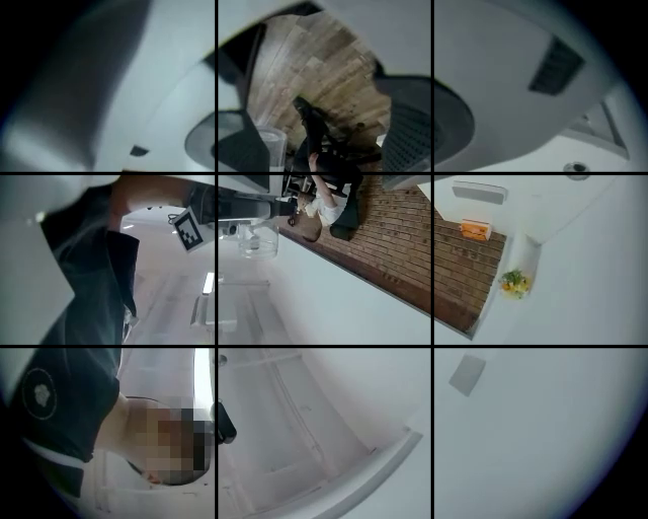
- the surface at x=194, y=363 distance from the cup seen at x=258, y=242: 7.3 feet
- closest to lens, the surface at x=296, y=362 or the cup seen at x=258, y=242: the cup seen at x=258, y=242
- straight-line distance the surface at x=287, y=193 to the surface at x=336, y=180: 4.9 feet
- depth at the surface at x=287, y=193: 8.1 feet
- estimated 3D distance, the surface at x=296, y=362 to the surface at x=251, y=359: 2.5 feet
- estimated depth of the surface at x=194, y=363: 4.3 feet
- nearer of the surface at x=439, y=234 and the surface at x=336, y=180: the surface at x=439, y=234
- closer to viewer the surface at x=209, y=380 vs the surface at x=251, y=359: the surface at x=209, y=380
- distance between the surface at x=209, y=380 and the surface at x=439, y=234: 8.8 feet
